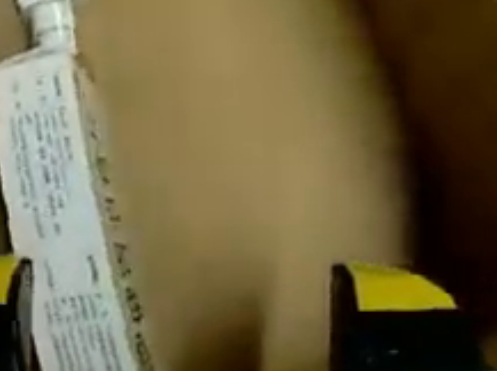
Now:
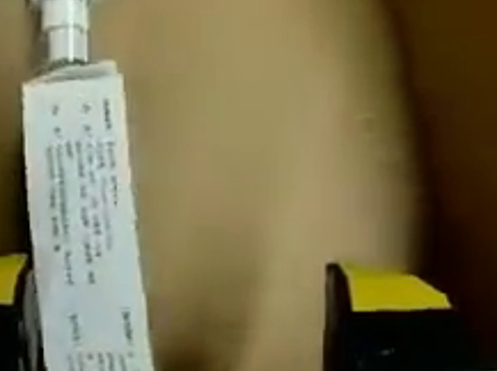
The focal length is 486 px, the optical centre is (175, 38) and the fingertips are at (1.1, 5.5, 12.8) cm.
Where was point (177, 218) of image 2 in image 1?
[170, 196]
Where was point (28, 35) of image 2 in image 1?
[22, 41]
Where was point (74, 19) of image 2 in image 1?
[61, 21]
